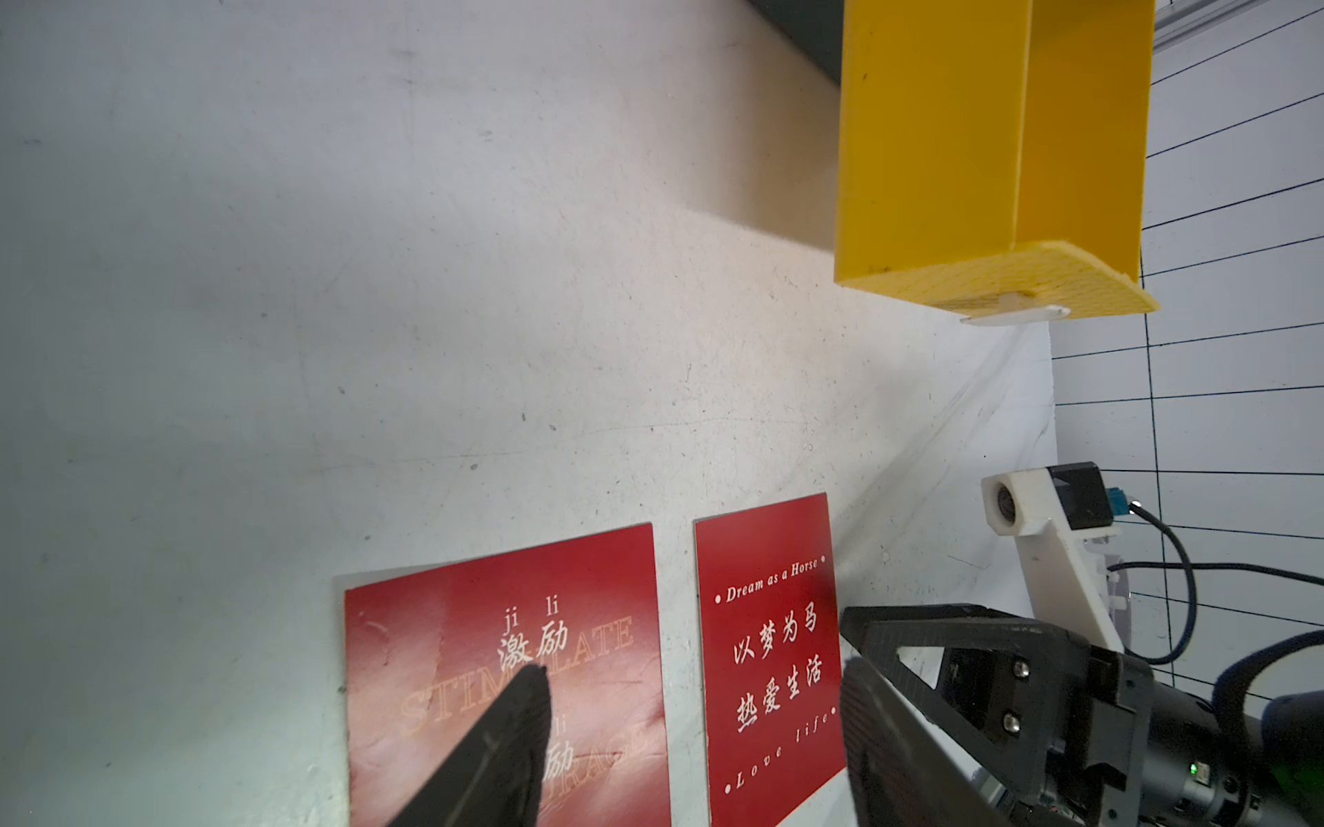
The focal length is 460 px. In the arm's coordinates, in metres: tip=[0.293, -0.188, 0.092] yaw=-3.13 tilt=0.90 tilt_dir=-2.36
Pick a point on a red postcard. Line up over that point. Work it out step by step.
Red postcard: pixel (443, 630)
Spot straight below the gripper: (529, 600)
Gap right in the picture ≈ -0.026 m
Gap up in the picture ≈ -0.004 m
Picture right, in the arm's axes = (cos(yaw), sin(yaw)) = (cos(-3.13), sin(-3.13)) = (-1.000, -0.012)
Picture up, in the arm's axes = (-sin(yaw), cos(yaw)) = (0.012, -1.000)
Move = gap right × picture right + gap up × picture up = -0.026 × (-1.000, -0.012) + (-0.004) × (0.012, -1.000) = (0.026, 0.004) m
Goal = tip + move = (0.293, -0.188) + (0.026, 0.004) = (0.319, -0.184) m
Distance to move = √(0.026² + 0.004²) = 0.026 m
Lined up already (within 0.02 m)? 0.026 ≥ 0.02, so no
